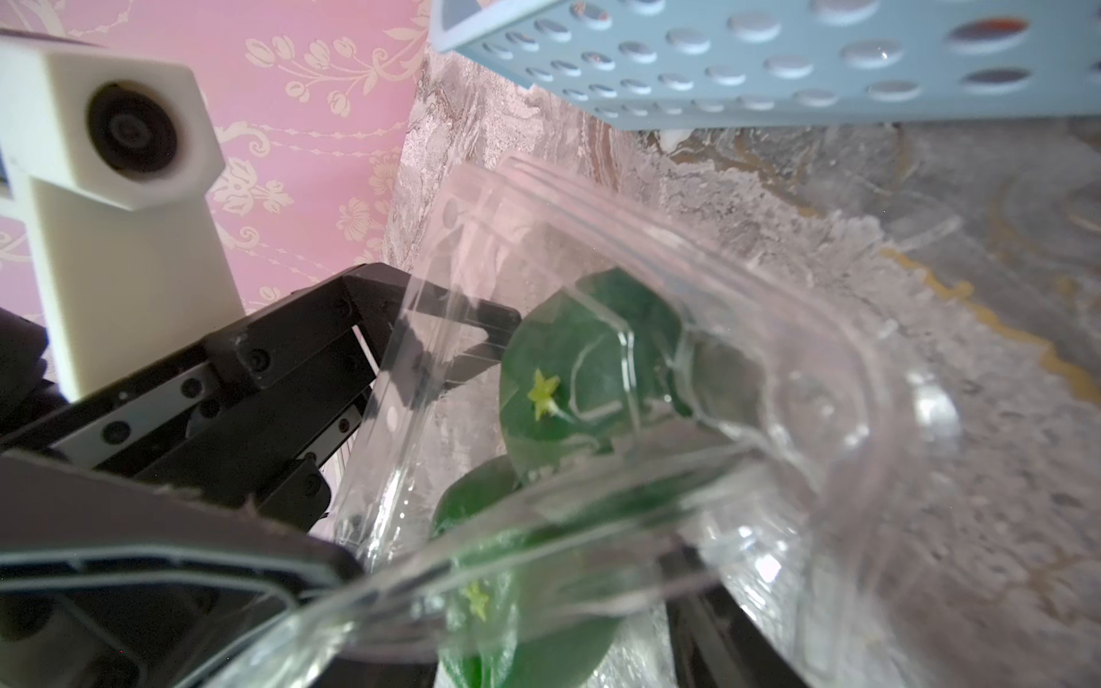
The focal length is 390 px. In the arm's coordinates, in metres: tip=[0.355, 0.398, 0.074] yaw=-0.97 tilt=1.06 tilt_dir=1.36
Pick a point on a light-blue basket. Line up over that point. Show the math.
Light-blue basket: at (651, 63)
Going straight down, the gripper lands at: (684, 525)
Gap right in the image ≈ 0.033 m (measured in the arm's xy plane; from this camera angle, the point appears left of the landing spot)
Gap up in the image ≈ 0.115 m
Image right, in the arm's axes = (cos(yaw), sin(yaw)) = (cos(-0.97), sin(-0.97)) = (0.565, -0.825)
Image up, in the arm's axes = (-sin(yaw), cos(yaw)) = (0.825, 0.565)
Move = gap right × image right + gap up × image up = 0.033 × (0.565, -0.825) + 0.115 × (0.825, 0.565) = (0.114, 0.038) m
New position = tip + move = (0.355, 0.398) + (0.114, 0.038) = (0.469, 0.436) m
Distance to move = √(0.114² + 0.038²) = 0.120 m
Already lined up (within 0.02 m)? 0.120 ≥ 0.02, so no
